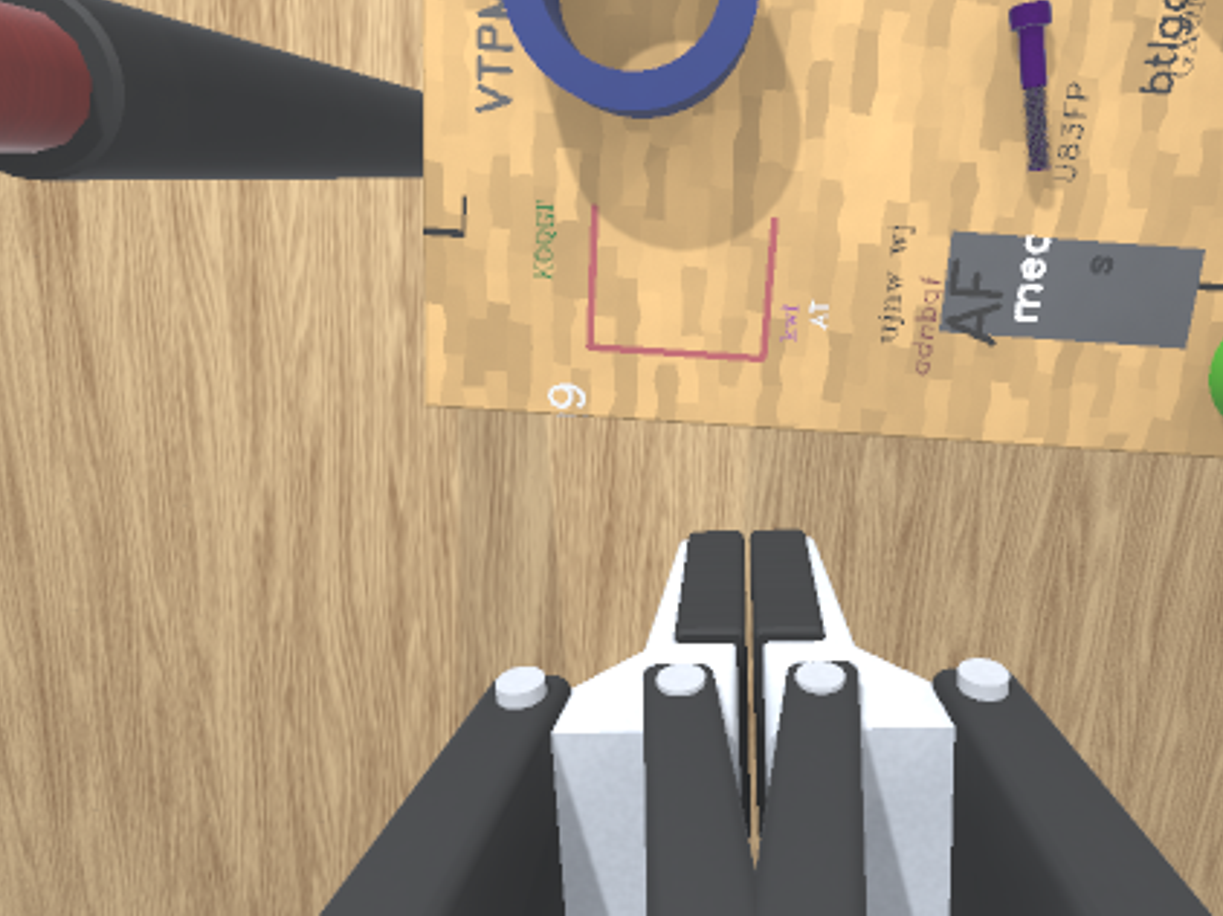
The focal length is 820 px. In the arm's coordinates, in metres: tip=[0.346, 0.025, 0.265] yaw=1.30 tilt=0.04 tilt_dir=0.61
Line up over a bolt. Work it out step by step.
Bolt: at (1033, 73)
Where the gripper would land: (724, 300)
Gap right in the image ≈ 0.147 m
Gap up in the image ≈ 0.104 m
Image right, in the arm's axes = (cos(yaw), sin(yaw)) = (cos(1.30), sin(1.30)) = (0.267, 0.964)
Image up, in the arm's axes = (-sin(yaw), cos(yaw)) = (-0.964, 0.267)
Move = gap right × image right + gap up × image up = 0.147 × (0.267, 0.964) + 0.104 × (-0.964, 0.267) = (-0.061, 0.169) m
New position = tip + move = (0.346, 0.025) + (-0.061, 0.169) = (0.285, 0.194) m
Distance to move = √((-0.061)² + 0.169²) = 0.180 m
Lined up before moving (within 0.02 m)? 0.180 ≥ 0.02, so no
